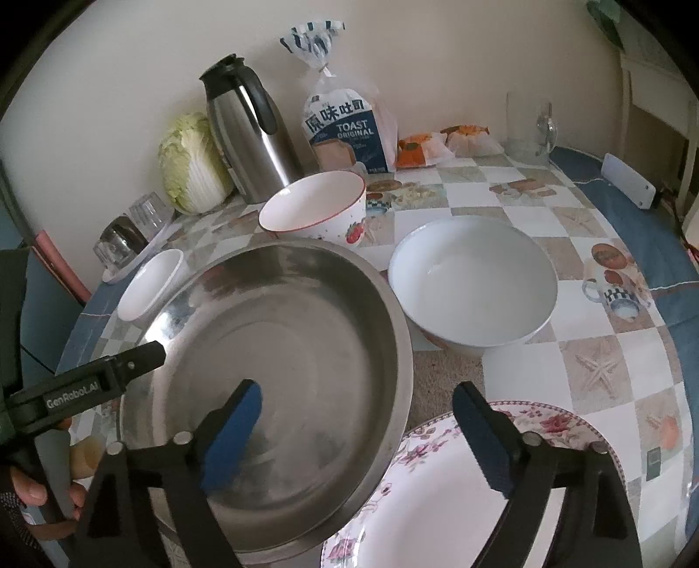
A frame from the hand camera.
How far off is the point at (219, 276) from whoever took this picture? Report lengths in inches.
~8.7 in

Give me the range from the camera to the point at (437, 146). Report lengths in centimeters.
~34.1 cm

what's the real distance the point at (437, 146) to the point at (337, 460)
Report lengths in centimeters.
~41.3 cm

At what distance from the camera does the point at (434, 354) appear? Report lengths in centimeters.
~18.8 cm

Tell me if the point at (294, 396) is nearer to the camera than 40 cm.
yes

